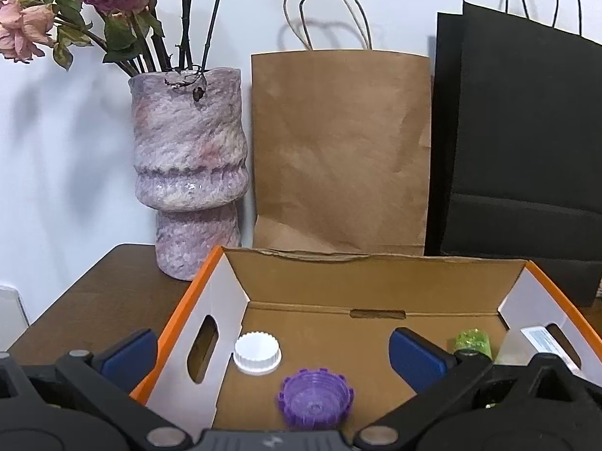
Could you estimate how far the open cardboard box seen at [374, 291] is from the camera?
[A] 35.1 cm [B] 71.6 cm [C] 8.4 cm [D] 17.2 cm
[A] 35.1 cm
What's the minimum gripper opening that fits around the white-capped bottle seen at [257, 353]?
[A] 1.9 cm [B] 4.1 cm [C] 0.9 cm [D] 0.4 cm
[B] 4.1 cm
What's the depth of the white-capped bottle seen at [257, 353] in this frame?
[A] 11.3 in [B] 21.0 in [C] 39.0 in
[A] 11.3 in
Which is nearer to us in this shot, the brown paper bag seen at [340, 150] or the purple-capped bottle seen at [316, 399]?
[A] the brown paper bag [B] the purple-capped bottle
[B] the purple-capped bottle
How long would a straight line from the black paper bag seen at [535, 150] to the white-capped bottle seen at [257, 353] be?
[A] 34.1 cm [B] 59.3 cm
[A] 34.1 cm
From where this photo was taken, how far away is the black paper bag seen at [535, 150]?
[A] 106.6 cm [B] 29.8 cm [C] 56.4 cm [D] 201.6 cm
[B] 29.8 cm
